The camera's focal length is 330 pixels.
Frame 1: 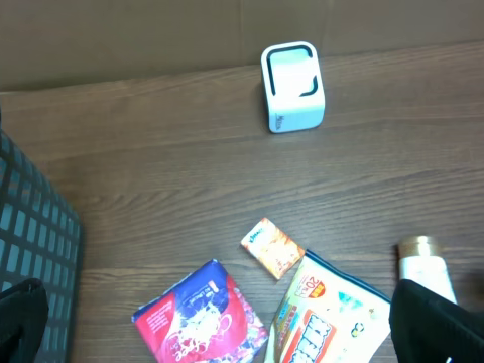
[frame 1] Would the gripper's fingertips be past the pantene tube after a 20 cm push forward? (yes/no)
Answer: no
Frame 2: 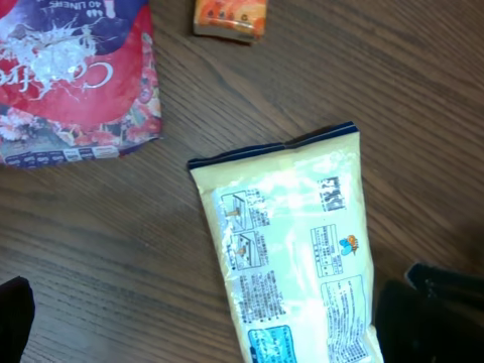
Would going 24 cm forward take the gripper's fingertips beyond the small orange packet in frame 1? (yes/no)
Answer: no
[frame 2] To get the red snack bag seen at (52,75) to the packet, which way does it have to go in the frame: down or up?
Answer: down
